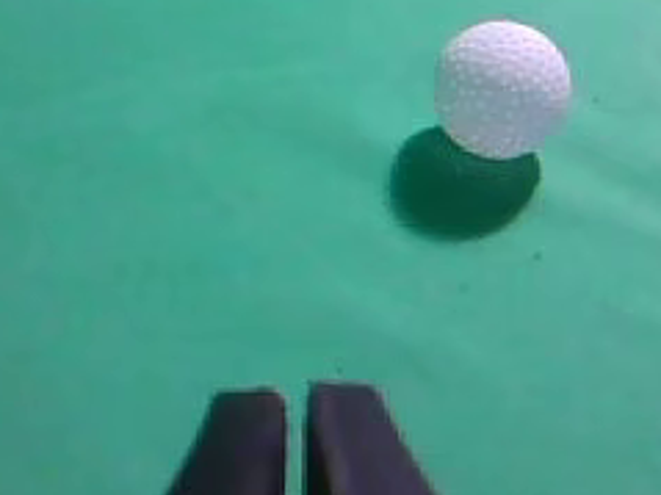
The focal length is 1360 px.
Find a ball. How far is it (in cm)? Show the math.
Position in the image: (504, 98)
Opposite edges: (504, 23), (504, 159)
Apparent span = 159 - 23 = 136 px
True span: about 3.8 cm
Distance = focal length * true span / apparent span = 1360 * 3.8 / 136 = 38.0 cm
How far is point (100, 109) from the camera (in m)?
0.413
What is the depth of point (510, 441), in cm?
32.5
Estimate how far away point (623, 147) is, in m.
0.407
